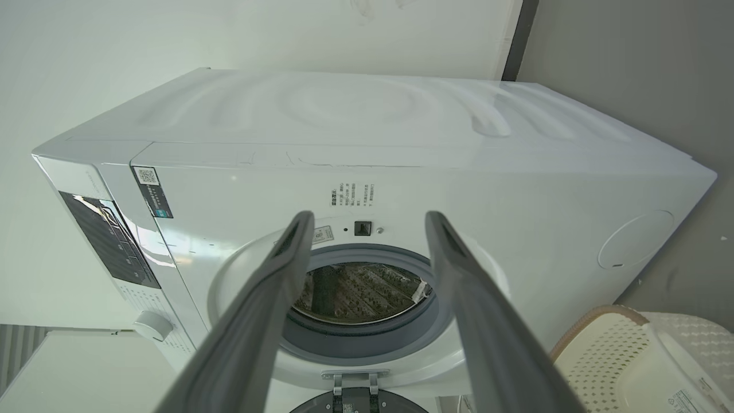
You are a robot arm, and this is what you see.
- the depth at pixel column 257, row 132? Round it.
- approx. 35 centimeters
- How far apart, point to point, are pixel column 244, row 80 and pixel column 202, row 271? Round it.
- approx. 40 centimeters
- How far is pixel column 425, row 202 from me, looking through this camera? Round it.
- approx. 33 centimeters
